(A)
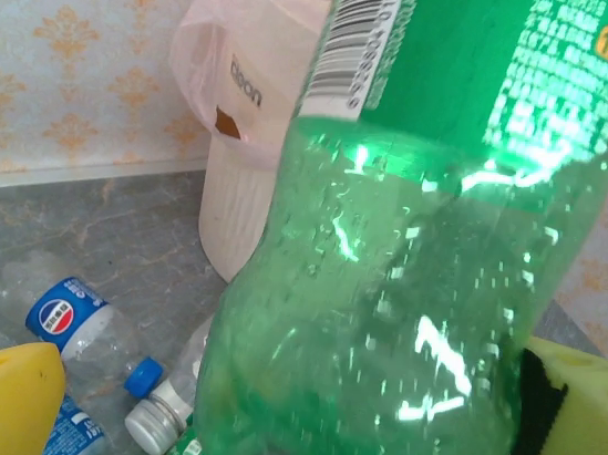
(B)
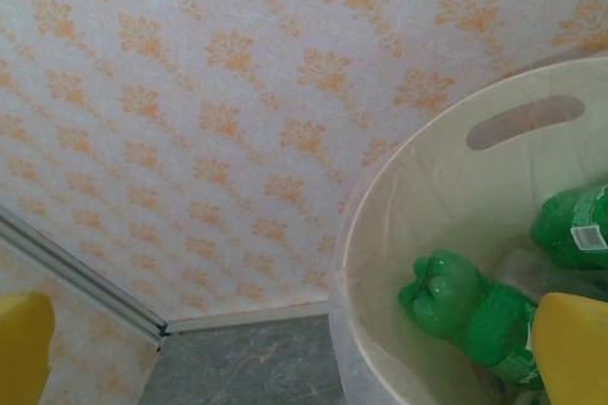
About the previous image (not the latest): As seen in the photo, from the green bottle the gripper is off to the left.
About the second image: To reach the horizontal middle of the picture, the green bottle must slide left.
